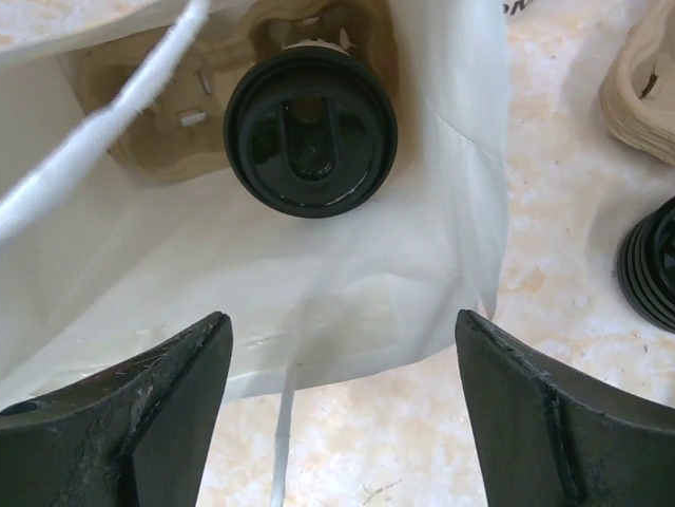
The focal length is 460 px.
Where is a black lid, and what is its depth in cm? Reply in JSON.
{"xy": [310, 116], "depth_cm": 21.9}
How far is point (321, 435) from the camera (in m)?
0.336
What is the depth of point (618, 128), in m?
0.302
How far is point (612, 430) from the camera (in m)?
0.062
